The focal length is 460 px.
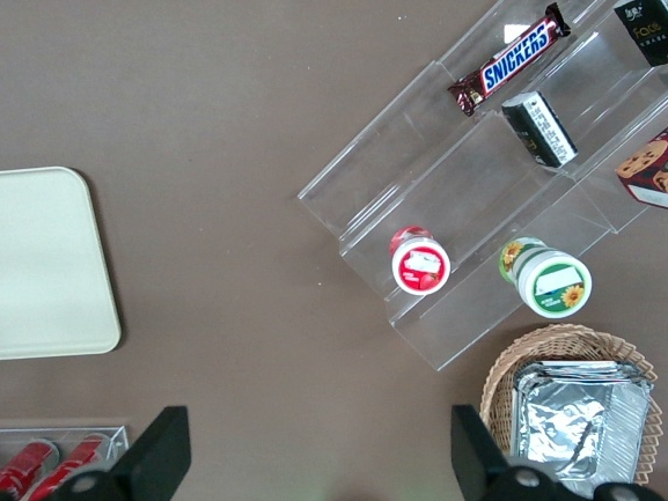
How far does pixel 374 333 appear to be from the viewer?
0.623 meters

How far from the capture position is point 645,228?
56.3 cm

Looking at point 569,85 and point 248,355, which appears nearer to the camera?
point 569,85

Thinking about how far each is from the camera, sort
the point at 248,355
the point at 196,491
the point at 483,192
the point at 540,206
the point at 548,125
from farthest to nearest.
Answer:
1. the point at 196,491
2. the point at 248,355
3. the point at 483,192
4. the point at 540,206
5. the point at 548,125

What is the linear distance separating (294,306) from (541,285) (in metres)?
0.343

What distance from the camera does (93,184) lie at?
59.5cm

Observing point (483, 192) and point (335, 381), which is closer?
point (483, 192)

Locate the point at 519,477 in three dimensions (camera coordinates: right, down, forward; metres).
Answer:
(0.040, 0.049, 0.099)

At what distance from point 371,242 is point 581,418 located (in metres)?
0.349

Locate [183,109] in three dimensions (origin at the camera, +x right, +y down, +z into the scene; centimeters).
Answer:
(-18.0, -17.0, 56.2)

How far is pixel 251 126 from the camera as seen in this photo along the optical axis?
56.1 centimetres

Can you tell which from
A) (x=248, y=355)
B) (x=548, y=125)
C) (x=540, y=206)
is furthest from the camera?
(x=248, y=355)

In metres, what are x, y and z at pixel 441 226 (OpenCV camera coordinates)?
(0.136, -0.031, 0.577)

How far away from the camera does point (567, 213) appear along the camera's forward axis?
0.498 m

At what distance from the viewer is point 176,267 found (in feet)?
2.022

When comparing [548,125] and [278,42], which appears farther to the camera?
[278,42]

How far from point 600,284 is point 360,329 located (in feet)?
1.036

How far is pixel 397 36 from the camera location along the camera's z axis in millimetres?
524

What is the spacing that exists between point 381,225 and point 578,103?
27.0cm

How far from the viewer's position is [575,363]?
0.571 m

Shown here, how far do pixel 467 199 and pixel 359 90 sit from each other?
187mm

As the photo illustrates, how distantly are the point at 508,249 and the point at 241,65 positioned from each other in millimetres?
367

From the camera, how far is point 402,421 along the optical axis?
25.75 inches
